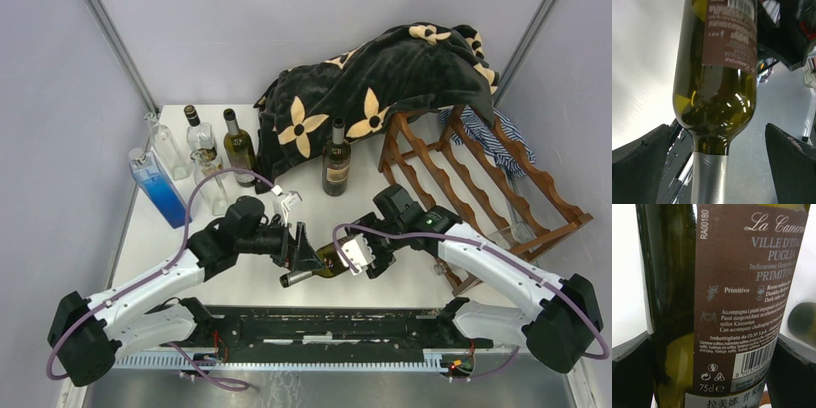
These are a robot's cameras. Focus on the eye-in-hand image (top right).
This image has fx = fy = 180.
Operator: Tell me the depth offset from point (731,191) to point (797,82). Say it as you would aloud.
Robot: thirty centimetres
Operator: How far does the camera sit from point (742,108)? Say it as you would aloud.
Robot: fourteen centimetres
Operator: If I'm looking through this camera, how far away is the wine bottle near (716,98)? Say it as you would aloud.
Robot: thirteen centimetres
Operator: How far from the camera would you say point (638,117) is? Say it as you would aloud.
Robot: twenty-seven centimetres
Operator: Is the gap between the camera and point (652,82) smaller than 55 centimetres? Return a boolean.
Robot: true
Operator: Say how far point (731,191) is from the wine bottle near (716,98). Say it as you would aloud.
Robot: thirty-five centimetres
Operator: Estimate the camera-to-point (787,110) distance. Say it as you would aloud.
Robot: sixty-four centimetres
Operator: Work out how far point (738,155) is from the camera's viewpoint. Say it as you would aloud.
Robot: forty-three centimetres
